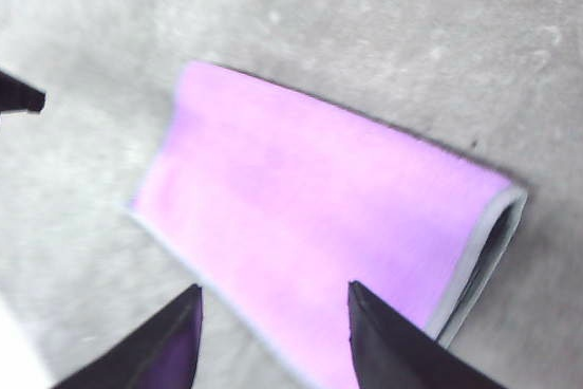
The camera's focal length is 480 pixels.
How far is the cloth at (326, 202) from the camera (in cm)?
25.0
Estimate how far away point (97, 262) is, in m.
0.36
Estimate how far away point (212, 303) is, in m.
0.28
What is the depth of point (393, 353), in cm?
8.7
